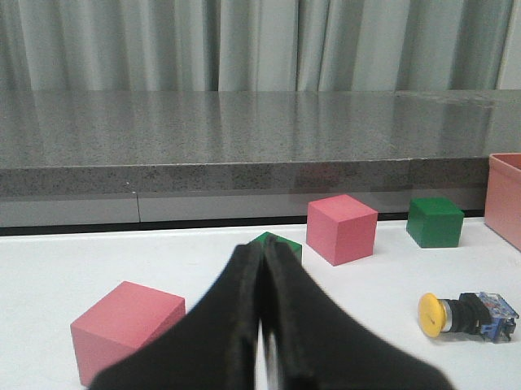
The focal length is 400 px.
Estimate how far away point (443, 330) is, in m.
0.36
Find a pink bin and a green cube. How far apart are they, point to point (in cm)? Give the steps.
Pink bin: pixel (503, 192), depth ≈ 51.8 cm
Green cube: pixel (435, 221), depth ≈ 49.4 cm
Gap across the image ≈ 10.3 cm
Depth gap = 51.8 - 49.4 = 2.4 cm
Distance = √(gap across the image² + depth gap²) = √(10.3² + 2.4²) = 10.6 cm
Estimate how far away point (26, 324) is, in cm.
37.7
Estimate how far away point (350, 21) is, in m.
1.10
